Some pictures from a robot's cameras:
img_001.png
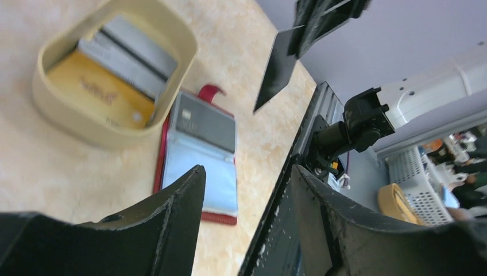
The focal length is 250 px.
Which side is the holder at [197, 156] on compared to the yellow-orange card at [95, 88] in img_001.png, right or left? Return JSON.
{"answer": "right"}
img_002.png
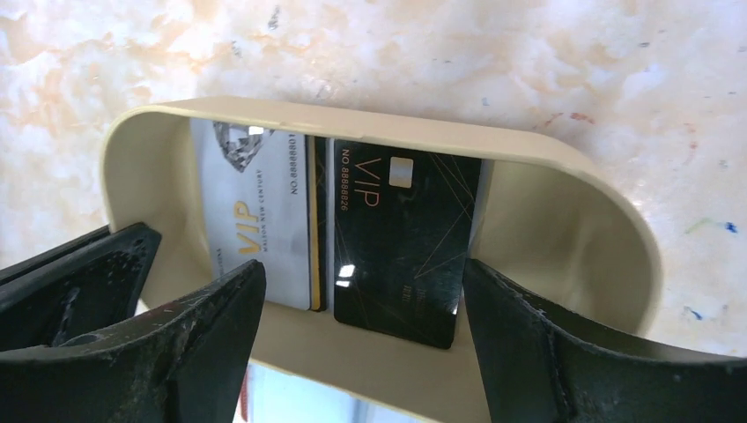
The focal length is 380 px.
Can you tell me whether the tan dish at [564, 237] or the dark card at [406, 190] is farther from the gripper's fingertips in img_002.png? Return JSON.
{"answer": "tan dish"}
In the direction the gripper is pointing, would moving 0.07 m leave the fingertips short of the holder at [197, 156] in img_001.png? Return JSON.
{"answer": true}
